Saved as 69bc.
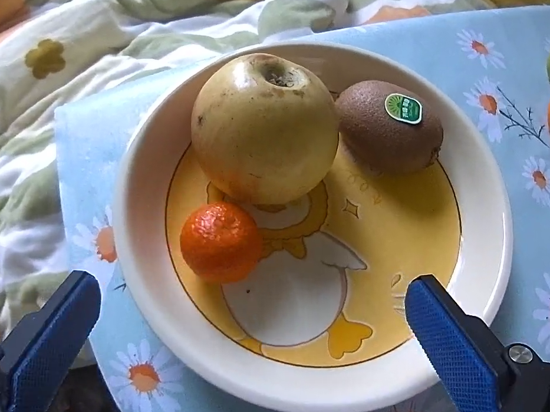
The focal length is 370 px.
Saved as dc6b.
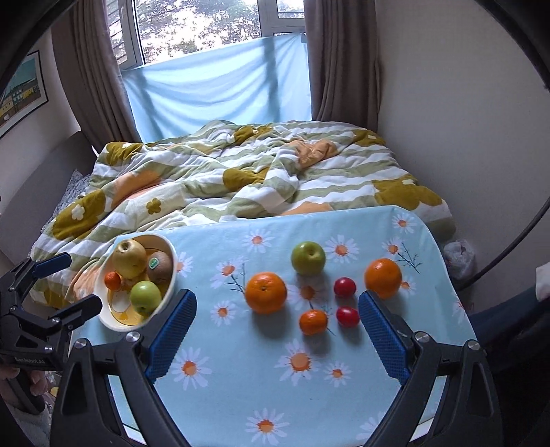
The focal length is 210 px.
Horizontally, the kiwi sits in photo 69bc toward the right.
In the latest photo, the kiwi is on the left.
